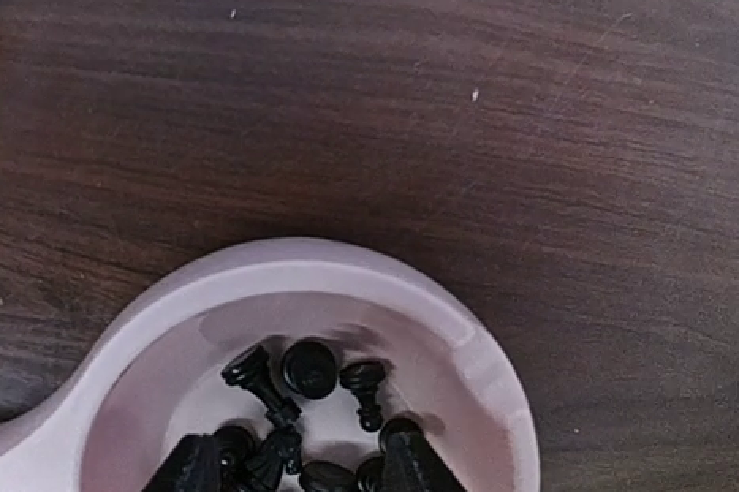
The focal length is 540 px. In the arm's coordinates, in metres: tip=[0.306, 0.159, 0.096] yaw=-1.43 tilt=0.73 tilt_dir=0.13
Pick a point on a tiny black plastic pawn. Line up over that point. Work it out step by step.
Tiny black plastic pawn: at (360, 377)
Spot straight below the gripper: (297, 412)
Offset right in the picture ~ 0.021 m
Offset up in the picture ~ 0.012 m
Picture right, in the arm's axes = (cos(yaw), sin(yaw)) = (cos(-1.43), sin(-1.43)) = (0.140, -0.990)
Picture up, in the arm's axes = (-sin(yaw), cos(yaw)) = (0.990, 0.140)
Move = offset right * picture right + offset up * picture up = 0.021 * (0.140, -0.990) + 0.012 * (0.990, 0.140) = (0.015, -0.019) m
New position = tip + move = (0.306, 0.159) + (0.015, -0.019) = (0.321, 0.140) m
Distance to move = sqrt(0.015**2 + (-0.019)**2) = 0.024 m
Lined up to begin with (within 0.02 m)? 0.024 >= 0.02, so no
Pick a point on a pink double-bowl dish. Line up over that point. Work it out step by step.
Pink double-bowl dish: at (40, 483)
Spot straight below the gripper: (297, 412)
Offset right in the picture ~ -0.071 m
Offset up in the picture ~ -0.019 m
Picture right, in the arm's axes = (cos(yaw), sin(yaw)) = (cos(-1.43), sin(-1.43)) = (0.140, -0.990)
Picture up, in the arm's axes = (-sin(yaw), cos(yaw)) = (0.990, 0.140)
Move = offset right * picture right + offset up * picture up = -0.071 * (0.140, -0.990) + (-0.019) * (0.990, 0.140) = (-0.029, 0.068) m
New position = tip + move = (0.306, 0.159) + (-0.029, 0.068) = (0.277, 0.227) m
Distance to move = sqrt((-0.029)**2 + 0.068**2) = 0.074 m
Lined up to begin with (within 0.02 m)? 0.074 >= 0.02, so no
